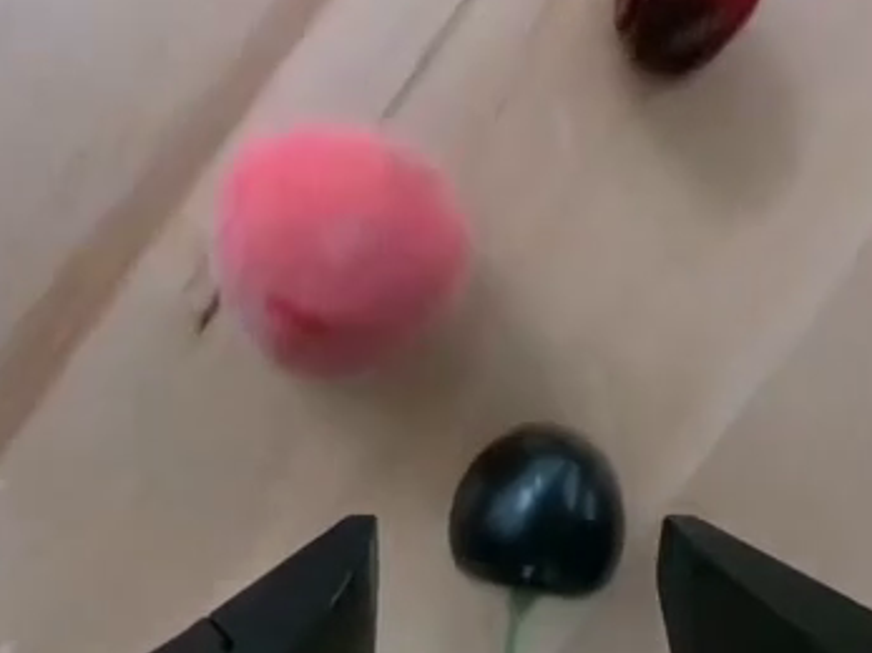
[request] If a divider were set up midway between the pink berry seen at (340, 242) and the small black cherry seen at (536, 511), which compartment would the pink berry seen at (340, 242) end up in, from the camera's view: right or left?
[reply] left
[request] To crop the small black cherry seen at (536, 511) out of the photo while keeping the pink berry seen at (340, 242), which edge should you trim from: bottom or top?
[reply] bottom
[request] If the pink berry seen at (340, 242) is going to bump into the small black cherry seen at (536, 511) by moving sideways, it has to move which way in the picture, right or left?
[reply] right
